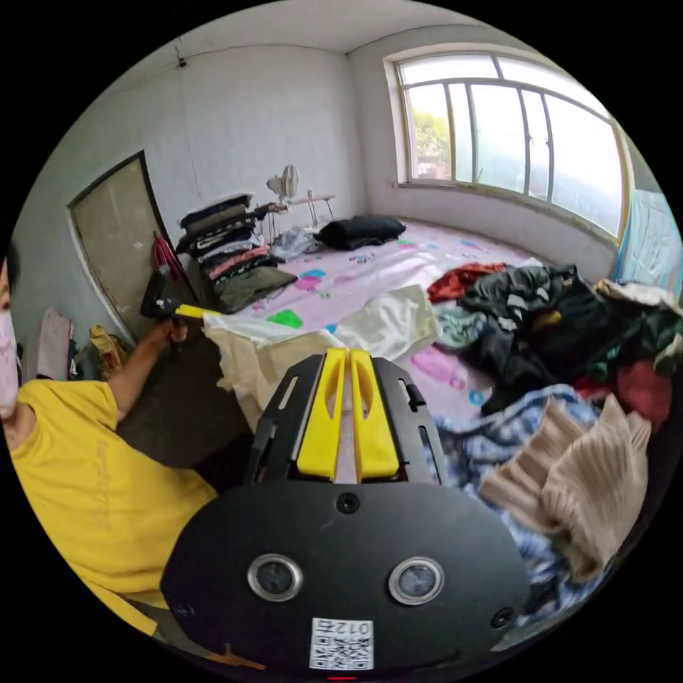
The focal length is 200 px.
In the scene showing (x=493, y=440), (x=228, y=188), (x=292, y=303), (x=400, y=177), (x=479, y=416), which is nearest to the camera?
(x=493, y=440)

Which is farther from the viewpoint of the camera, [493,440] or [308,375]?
[493,440]

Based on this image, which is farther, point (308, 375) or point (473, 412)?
point (473, 412)

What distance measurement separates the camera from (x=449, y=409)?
0.363m

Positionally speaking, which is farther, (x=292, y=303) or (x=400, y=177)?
(x=400, y=177)

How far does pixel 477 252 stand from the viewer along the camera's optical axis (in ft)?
3.499

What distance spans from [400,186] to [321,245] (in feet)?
4.759

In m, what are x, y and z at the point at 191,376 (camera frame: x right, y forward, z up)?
(-1.463, 1.602, -0.271)

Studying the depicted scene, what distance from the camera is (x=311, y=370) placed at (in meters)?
0.099

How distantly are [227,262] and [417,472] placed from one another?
1.130m

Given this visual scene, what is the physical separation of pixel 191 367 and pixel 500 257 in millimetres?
2790

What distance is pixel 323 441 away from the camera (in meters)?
0.067

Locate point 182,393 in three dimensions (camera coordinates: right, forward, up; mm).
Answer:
(-1472, 1460, -413)

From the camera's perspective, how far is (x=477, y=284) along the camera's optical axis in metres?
0.587

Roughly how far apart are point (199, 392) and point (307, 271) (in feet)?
4.581

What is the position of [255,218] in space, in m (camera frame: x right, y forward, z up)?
(-0.452, 0.846, 0.667)

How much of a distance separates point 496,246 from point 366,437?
6.138ft

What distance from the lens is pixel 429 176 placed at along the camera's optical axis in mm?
1611

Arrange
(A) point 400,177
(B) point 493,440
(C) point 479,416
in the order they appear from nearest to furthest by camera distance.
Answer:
(B) point 493,440 < (C) point 479,416 < (A) point 400,177

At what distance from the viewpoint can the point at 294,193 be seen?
1033 mm

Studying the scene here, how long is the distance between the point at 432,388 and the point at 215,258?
1.057m

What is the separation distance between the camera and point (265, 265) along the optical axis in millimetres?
1026

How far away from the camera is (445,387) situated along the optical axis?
404mm
